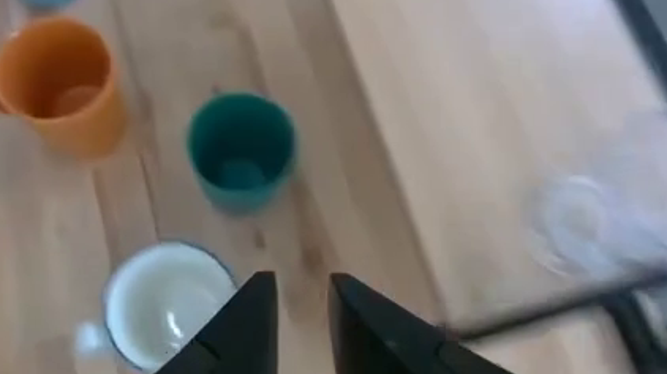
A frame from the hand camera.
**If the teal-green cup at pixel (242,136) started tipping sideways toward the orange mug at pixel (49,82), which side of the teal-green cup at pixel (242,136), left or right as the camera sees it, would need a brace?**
left

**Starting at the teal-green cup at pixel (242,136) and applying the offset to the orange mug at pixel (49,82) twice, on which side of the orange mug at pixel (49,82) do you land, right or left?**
left

